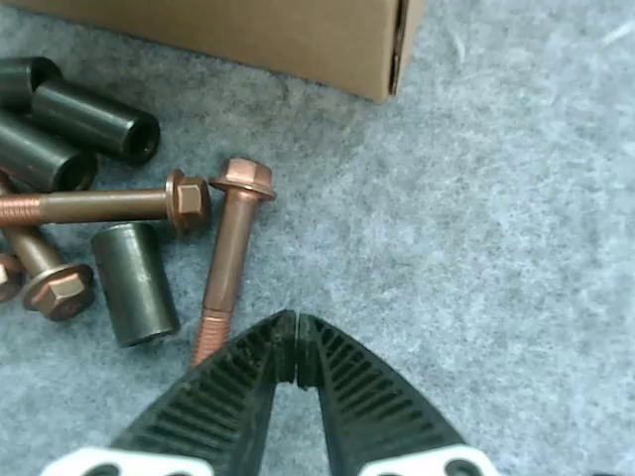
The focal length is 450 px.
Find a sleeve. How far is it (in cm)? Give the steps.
Pixel: (137, 283)
Edges: (119, 224), (149, 339)
Size in pixels = √((149 − 119)² + (339 − 224)²) = 119 px
Actual size ≈ 3.5 cm
Depth = focal length × actual size ÷ size in pixels = 450 × 3.5 ÷ 119 = 13.2 cm
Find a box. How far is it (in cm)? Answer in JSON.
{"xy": [249, 34], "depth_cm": 13.3}
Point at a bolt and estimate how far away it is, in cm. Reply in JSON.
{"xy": [229, 258], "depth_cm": 12.7}
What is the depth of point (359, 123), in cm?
14.6
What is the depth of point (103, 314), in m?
0.14
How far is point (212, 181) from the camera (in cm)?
12.8
